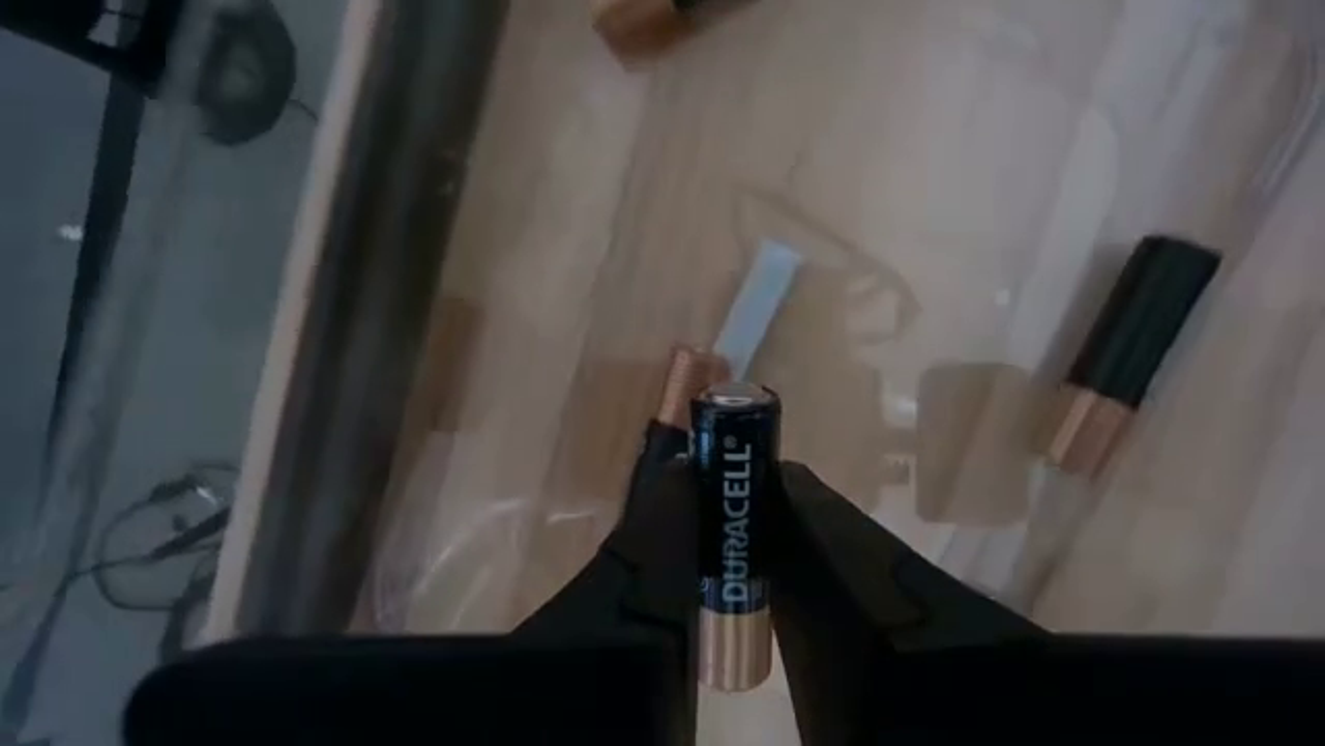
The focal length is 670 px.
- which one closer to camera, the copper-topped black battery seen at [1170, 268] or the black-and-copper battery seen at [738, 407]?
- It looks like the black-and-copper battery is nearer.
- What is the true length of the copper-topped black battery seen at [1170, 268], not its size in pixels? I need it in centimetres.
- around 4.9 centimetres
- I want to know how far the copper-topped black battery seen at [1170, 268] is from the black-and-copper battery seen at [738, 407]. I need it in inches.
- ~3.8 inches
